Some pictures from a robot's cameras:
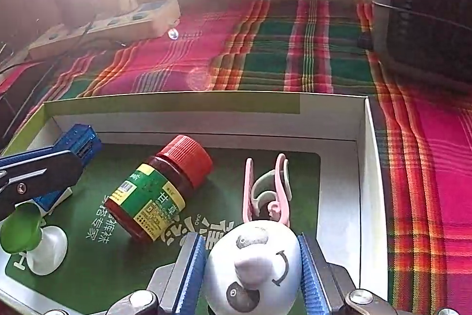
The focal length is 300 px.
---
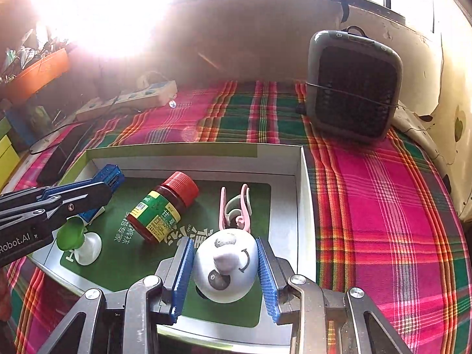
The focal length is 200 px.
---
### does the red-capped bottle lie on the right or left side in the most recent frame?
left

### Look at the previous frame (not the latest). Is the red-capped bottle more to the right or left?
left

